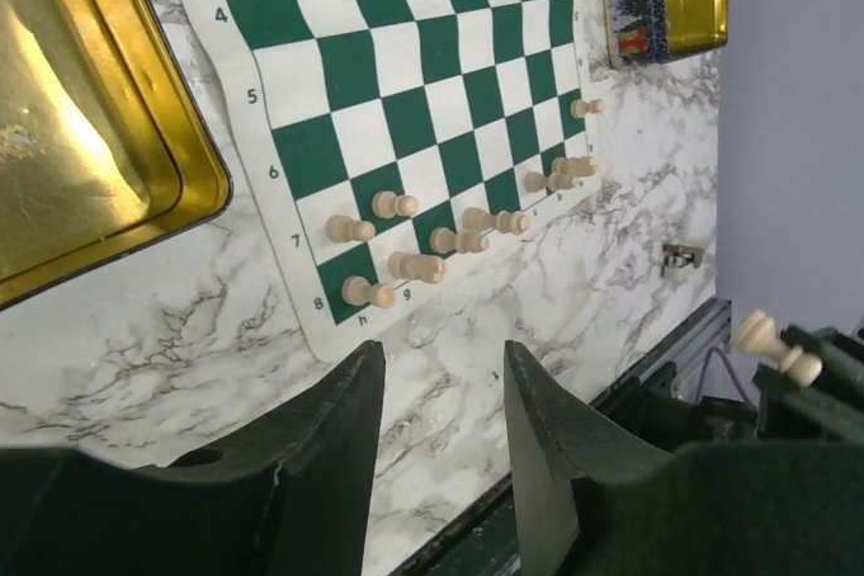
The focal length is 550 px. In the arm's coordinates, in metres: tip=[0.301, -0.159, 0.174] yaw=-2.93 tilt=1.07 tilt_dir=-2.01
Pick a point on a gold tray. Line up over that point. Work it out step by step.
Gold tray: at (74, 163)
Where the gripper would land: (197, 302)
Offset right in the picture ≈ -0.047 m
Offset up in the picture ≈ 0.059 m
Picture right, in the arm's axes = (cos(yaw), sin(yaw)) = (cos(-2.93), sin(-2.93)) = (-0.978, -0.210)
Picture up, in the arm's axes = (-sin(yaw), cos(yaw)) = (0.210, -0.978)
Move = offset right × picture right + offset up × picture up = -0.047 × (-0.978, -0.210) + 0.059 × (0.210, -0.978) = (0.058, -0.048) m
New position = tip + move = (0.301, -0.159) + (0.058, -0.048) = (0.359, -0.207) m
Distance to move = √(0.058² + (-0.048)²) = 0.075 m
Lined up to begin with (within 0.02 m)? 0.075 ≥ 0.02, so no
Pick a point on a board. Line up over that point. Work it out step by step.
Board: at (402, 76)
Where the gripper would land: (197, 302)
Offset right in the picture ≈ 0.121 m
Offset up in the picture ≈ 0.124 m
Picture right, in the arm's axes = (cos(yaw), sin(yaw)) = (cos(-2.93), sin(-2.93)) = (-0.978, -0.210)
Picture up, in the arm's axes = (-sin(yaw), cos(yaw)) = (0.210, -0.978)
Move = offset right × picture right + offset up × picture up = 0.121 × (-0.978, -0.210) + 0.124 × (0.210, -0.978) = (-0.092, -0.147) m
New position = tip + move = (0.301, -0.159) + (-0.092, -0.147) = (0.209, -0.306) m
Distance to move = √((-0.092)² + (-0.147)²) = 0.173 m
Lined up to begin with (within 0.02 m)? 0.173 ≥ 0.02, so no
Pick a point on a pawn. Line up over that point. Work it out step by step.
Pawn: at (362, 294)
Where the gripper would land: (197, 302)
Offset right in the picture ≈ 0.086 m
Offset up in the picture ≈ -0.003 m
Picture right, in the arm's axes = (cos(yaw), sin(yaw)) = (cos(-2.93), sin(-2.93)) = (-0.978, -0.210)
Picture up, in the arm's axes = (-sin(yaw), cos(yaw)) = (0.210, -0.978)
Move = offset right × picture right + offset up × picture up = 0.086 × (-0.978, -0.210) + (-0.003) × (0.210, -0.978) = (-0.085, -0.015) m
New position = tip + move = (0.301, -0.159) + (-0.085, -0.015) = (0.216, -0.174) m
Distance to move = √((-0.085)² + (-0.015)²) = 0.086 m
Lined up to begin with (within 0.02 m)? 0.086 ≥ 0.02, so no
